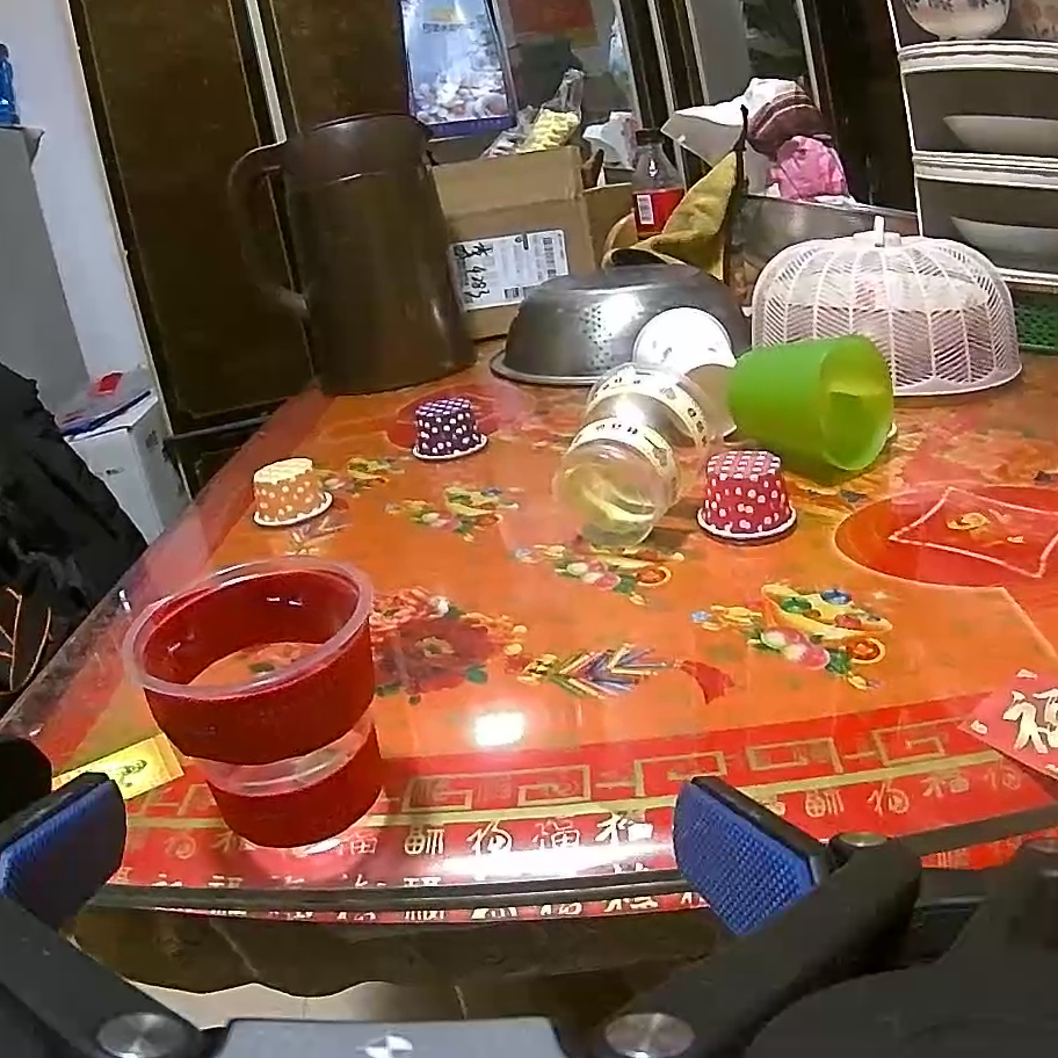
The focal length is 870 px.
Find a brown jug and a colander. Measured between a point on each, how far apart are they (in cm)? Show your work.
Brown jug: pixel (383, 313), depth ≈ 76.5 cm
Colander: pixel (575, 328), depth ≈ 68.9 cm
Gap across the image ≈ 16.5 cm
Depth gap = 76.5 - 68.9 = 7.6 cm
Straight-line distance = sqrt(gap across the image^2 + depth gap^2) = sqrt(16.5^2 + 7.6^2) = 18.2 cm
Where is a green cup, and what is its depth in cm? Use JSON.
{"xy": [814, 401], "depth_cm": 40.3}
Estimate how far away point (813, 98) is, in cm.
113.9
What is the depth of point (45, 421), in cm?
121.6
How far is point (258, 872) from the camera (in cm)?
26.6
